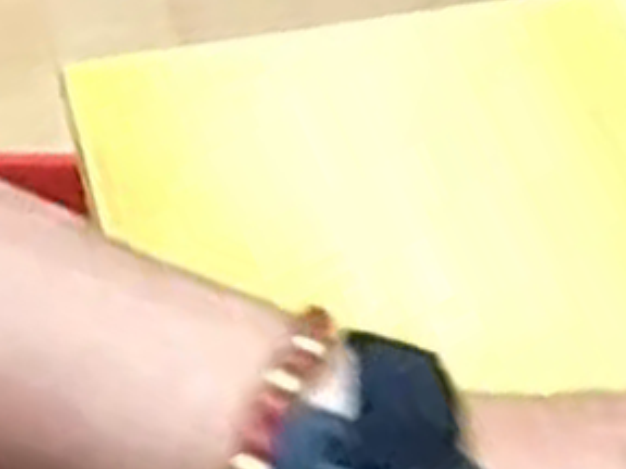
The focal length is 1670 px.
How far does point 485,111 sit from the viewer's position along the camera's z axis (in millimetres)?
475

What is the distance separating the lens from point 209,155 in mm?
454

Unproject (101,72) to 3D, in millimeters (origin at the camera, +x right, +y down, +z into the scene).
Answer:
(-56, -43, 438)

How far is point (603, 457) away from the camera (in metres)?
0.298

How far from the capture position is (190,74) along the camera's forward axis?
0.446 meters

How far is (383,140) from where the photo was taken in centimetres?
47.0

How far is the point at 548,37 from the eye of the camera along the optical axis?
473mm

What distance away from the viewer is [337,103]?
46.3 centimetres

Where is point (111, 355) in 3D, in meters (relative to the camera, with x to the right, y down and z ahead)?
(-0.034, 0.020, 0.279)

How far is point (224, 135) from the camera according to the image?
17.87 inches

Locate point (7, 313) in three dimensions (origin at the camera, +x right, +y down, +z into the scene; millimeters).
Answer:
(-51, 13, 277)

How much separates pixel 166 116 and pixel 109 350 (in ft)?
0.571

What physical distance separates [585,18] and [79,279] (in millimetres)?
230

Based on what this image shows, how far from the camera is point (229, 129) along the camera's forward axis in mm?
454
